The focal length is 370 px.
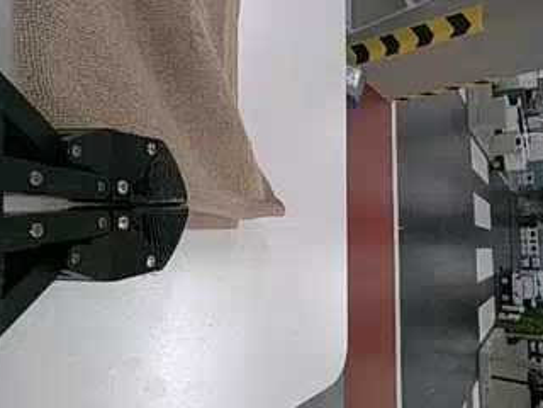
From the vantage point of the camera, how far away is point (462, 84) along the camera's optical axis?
241.5cm

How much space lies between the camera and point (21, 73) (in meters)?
0.198

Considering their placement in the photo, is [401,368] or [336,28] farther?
[401,368]

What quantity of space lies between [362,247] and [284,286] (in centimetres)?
219.0

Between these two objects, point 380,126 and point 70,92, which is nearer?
point 70,92

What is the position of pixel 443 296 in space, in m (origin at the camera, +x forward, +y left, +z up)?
(3.897, -1.913, -1.028)

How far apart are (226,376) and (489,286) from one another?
7566 mm

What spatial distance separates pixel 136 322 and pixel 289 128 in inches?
8.91

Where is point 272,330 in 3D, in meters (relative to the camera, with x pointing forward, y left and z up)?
(0.345, -0.002, -0.118)

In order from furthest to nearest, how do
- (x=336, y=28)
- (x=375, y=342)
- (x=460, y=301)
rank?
(x=460, y=301) → (x=375, y=342) → (x=336, y=28)

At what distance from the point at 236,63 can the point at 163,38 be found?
0.083m

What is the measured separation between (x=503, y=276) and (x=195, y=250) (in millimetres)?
9446

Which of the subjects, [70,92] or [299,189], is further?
[299,189]

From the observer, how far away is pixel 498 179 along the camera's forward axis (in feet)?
27.400

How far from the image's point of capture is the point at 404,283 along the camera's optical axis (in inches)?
118.25

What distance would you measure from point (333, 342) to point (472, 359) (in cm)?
563.3

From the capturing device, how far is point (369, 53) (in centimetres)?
215.0

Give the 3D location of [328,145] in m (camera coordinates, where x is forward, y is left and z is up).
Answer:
(0.437, -0.069, 0.070)

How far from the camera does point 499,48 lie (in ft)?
6.406

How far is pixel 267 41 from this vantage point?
0.355 meters

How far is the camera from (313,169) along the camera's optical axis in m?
0.408

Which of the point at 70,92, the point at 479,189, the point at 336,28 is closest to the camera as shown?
the point at 70,92

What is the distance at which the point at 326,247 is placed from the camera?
42.2cm
